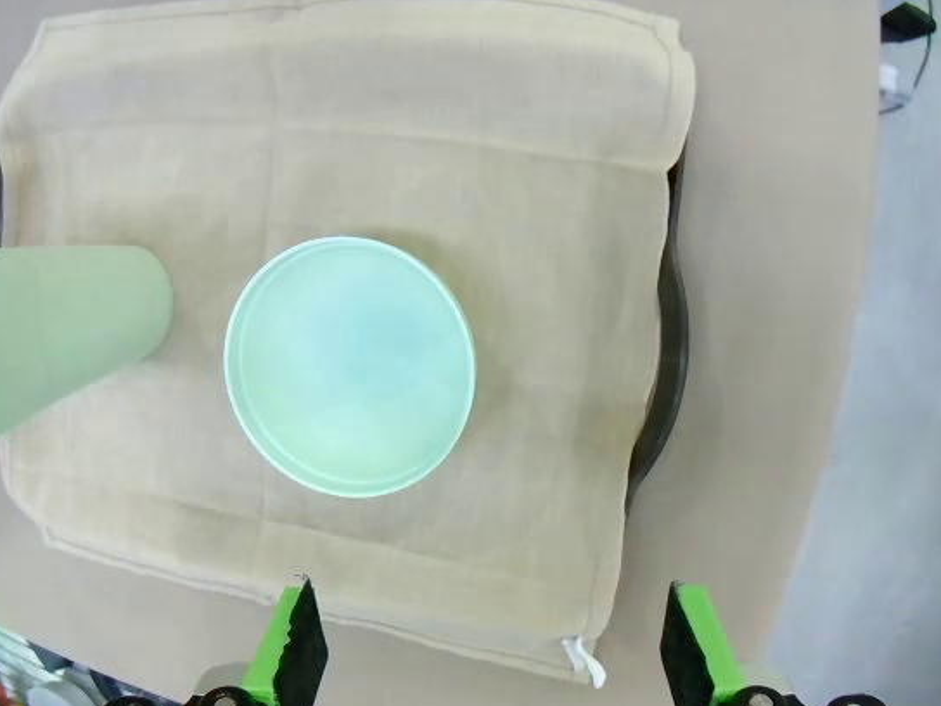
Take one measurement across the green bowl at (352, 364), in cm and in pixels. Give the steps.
True size ≈ 11.4 cm
Opposite edges: (349, 237), (349, 497)
Size in the image = 497 - 237 = 260 px
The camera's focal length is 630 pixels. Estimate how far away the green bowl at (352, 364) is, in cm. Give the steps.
Depth = focal length * true size / size in the image = 630 * 11.4 / 260 = 27.6 cm
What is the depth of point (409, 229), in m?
0.290
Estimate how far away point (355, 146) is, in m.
0.280
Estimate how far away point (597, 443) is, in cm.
30.4
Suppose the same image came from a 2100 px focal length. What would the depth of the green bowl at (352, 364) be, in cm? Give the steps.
Depth = focal length * true size / size in the image = 2100 * 11.4 / 260 = 92.1 cm
